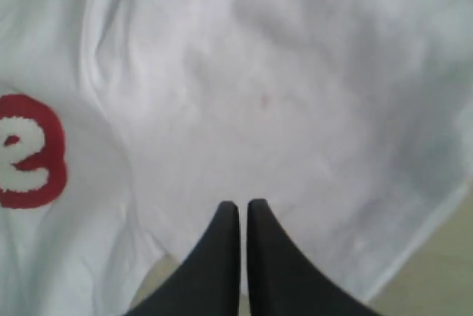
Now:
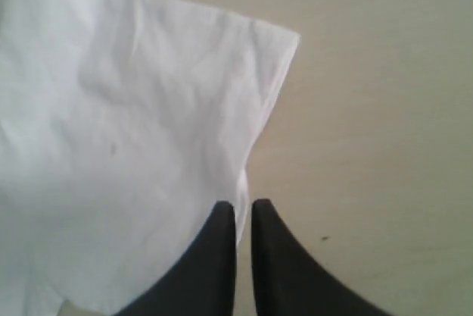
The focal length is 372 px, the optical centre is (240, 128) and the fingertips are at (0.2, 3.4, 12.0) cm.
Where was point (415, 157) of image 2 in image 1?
out of view
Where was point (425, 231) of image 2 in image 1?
out of view
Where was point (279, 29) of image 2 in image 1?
out of view
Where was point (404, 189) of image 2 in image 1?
out of view
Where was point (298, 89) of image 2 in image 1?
out of view
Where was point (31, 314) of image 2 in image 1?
[119, 259]
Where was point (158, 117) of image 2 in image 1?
[344, 73]
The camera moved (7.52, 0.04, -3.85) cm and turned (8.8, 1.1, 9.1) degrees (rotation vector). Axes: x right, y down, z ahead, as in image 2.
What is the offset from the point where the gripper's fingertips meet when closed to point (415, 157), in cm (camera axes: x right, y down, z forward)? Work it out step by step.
Same point in image 1: out of view, so can't triangulate
Estimated depth ≈ 14.0 cm
Right of the camera = (x − centre x) × depth / focal length = (415 − 240) × 14.0 / 372 = 6.6 cm
Down from the camera = (y − centre y) × depth / focal length = (157 − 128) × 14.0 / 372 = 1.1 cm
Offset = (right, down, depth) − fingertips = (6.6, 1.1, 14.0) − (0.2, 3.4, 12.0) = (6.4, -2.3, 2.0) cm
Between the fingers? no
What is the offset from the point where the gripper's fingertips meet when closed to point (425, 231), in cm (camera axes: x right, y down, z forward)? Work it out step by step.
Same point in image 1: out of view, so can't triangulate
Estimated depth ≈ 14.1 cm
Right of the camera ≈ 6.9 cm
Down from the camera ≈ 3.8 cm
Offset = (right, down, depth) − fingertips = (6.9, 3.8, 14.1) − (0.2, 3.4, 12.0) = (6.7, 0.4, 2.1) cm
Between the fingers? no
